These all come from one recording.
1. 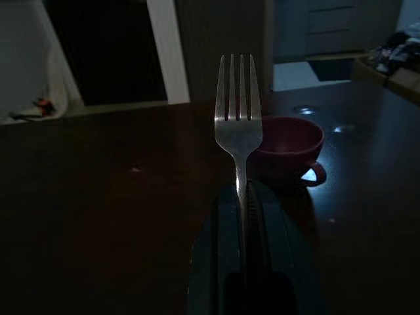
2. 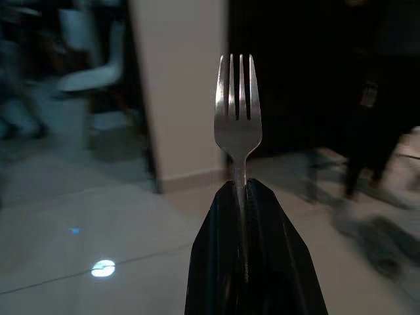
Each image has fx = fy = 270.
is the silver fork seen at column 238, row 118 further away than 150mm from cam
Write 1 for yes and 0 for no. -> 0
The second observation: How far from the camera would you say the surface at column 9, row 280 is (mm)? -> 902mm
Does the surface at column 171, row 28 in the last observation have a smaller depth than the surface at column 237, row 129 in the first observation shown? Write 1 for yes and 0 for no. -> 0
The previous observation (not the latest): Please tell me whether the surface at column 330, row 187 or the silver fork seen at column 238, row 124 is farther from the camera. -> the surface at column 330, row 187
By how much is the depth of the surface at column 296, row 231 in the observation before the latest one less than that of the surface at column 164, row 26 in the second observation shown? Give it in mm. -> 803mm
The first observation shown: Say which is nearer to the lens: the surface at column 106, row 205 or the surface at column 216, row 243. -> the surface at column 216, row 243
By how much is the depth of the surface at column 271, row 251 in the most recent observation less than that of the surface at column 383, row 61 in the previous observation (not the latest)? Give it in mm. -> 1350mm
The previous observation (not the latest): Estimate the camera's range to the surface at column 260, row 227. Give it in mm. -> 77mm
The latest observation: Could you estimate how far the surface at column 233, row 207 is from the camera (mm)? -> 84mm
